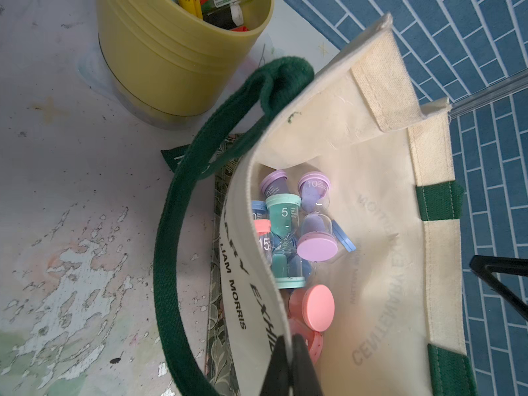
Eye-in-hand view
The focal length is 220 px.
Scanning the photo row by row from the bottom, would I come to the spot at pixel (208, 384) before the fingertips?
yes

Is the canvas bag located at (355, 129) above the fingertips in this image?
yes

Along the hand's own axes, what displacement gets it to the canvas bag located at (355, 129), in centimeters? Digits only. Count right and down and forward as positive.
(5.3, -5.6, 13.3)

